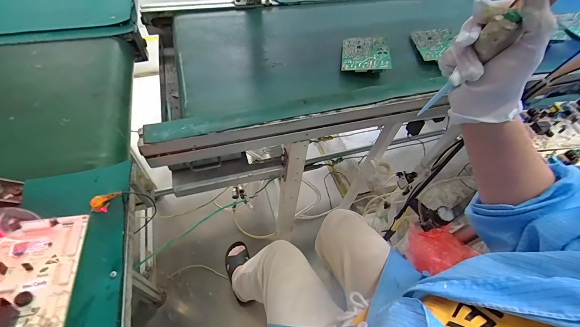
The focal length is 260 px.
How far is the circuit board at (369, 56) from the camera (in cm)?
58.4
